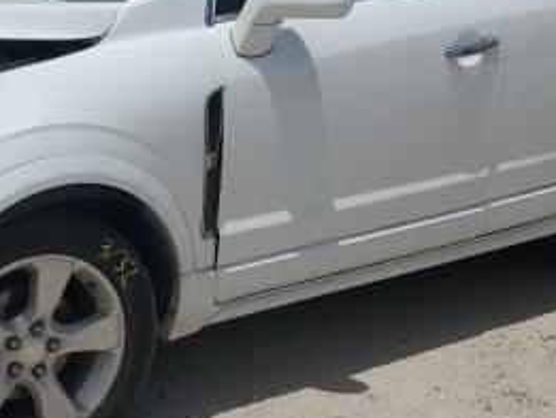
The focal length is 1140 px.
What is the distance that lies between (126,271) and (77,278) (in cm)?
14

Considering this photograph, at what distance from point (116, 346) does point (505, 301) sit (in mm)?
2148

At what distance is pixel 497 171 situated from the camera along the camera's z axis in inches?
161

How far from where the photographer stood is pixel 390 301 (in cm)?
469

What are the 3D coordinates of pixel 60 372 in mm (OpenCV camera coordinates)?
(-616, 464, 3214)

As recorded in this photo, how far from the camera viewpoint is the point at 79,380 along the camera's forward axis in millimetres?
3216

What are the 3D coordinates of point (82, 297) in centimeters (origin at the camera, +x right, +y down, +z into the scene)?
(-55, 25, 316)

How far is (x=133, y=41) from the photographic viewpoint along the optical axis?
3131mm

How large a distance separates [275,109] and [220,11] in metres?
0.33

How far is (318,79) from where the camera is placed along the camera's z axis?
342 cm

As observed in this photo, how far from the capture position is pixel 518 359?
428 cm

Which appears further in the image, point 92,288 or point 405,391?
point 405,391

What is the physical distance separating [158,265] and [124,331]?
226 millimetres

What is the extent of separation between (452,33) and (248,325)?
1.34m

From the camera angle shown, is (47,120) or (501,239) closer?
(47,120)

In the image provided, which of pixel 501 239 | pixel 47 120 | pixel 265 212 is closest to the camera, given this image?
pixel 47 120

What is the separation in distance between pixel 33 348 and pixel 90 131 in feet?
1.97

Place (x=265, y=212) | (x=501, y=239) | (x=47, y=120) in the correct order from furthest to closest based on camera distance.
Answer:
1. (x=501, y=239)
2. (x=265, y=212)
3. (x=47, y=120)

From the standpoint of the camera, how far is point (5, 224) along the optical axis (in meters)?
2.81

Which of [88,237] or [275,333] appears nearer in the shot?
[88,237]

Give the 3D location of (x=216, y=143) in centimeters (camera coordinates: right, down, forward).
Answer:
(-17, -18, 322)

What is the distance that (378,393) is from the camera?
389 cm

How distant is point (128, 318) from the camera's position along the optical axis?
3162 mm
